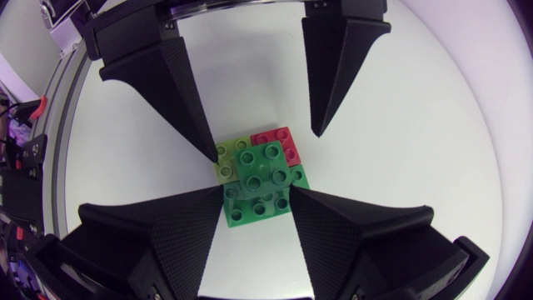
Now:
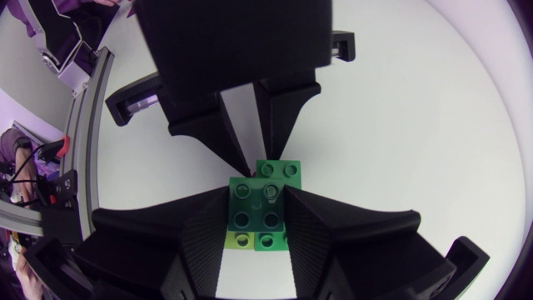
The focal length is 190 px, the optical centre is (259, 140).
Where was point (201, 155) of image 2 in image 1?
hidden
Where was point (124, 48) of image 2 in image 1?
hidden
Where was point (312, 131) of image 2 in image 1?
hidden
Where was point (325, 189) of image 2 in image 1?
[323, 191]
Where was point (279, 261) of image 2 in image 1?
[267, 266]
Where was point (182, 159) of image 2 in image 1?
[167, 139]
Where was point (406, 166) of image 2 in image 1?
[402, 178]
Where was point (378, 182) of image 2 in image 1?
[375, 191]
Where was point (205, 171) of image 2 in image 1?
[191, 155]
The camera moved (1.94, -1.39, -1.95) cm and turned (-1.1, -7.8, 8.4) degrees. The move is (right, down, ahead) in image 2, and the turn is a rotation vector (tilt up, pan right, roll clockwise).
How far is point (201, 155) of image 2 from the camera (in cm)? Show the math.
Same point in image 1: hidden, so can't triangulate
Estimated depth ≈ 18.7 cm
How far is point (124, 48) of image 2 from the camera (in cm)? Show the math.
Same point in image 1: hidden, so can't triangulate
Estimated depth ≈ 30.2 cm
